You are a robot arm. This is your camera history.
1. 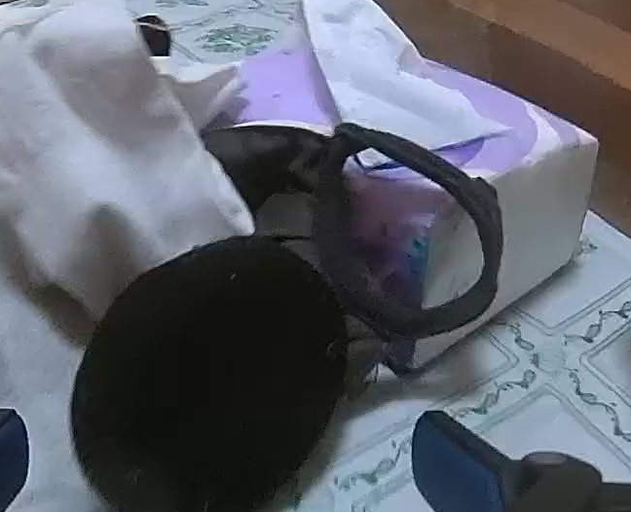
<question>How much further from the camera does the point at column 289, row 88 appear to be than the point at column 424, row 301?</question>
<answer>1.5 in.</answer>
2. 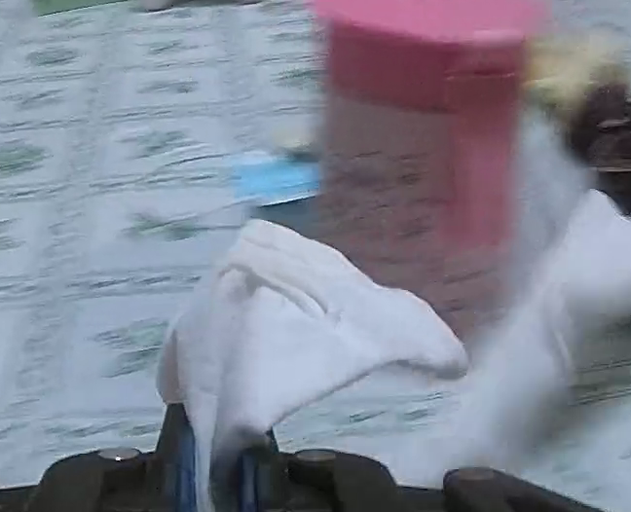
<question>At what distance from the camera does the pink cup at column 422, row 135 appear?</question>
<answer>9.8 in.</answer>
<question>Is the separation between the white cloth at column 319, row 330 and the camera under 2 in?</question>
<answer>No.</answer>
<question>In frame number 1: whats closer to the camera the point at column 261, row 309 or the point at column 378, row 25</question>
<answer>The point at column 261, row 309.</answer>
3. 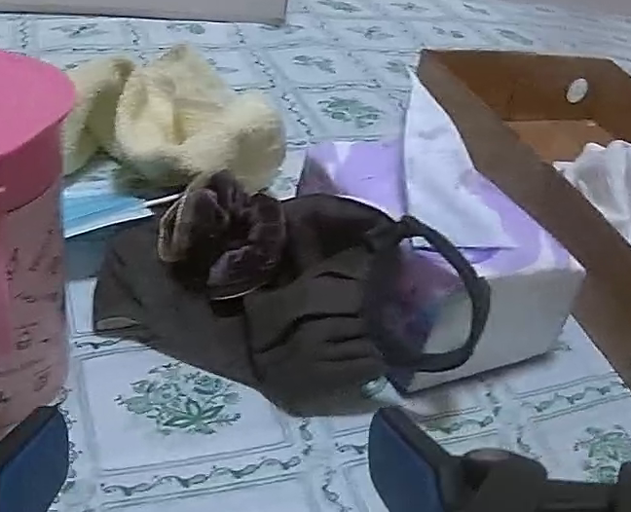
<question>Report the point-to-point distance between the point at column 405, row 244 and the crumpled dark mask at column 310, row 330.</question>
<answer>2.3 in.</answer>
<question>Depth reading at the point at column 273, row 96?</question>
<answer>22.3 in.</answer>
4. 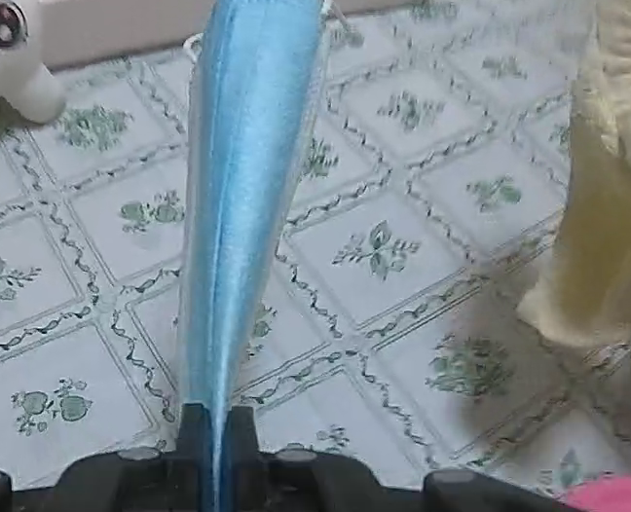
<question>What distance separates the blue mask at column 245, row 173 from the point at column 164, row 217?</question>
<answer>10.4 in.</answer>
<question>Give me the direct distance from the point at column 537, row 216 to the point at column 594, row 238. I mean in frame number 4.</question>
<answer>8.1 in.</answer>
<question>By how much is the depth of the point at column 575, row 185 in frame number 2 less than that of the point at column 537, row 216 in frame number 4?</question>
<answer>3.7 in.</answer>
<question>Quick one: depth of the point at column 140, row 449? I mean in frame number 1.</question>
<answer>7.2 in.</answer>
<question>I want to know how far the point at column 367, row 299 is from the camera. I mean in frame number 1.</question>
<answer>8.4 in.</answer>
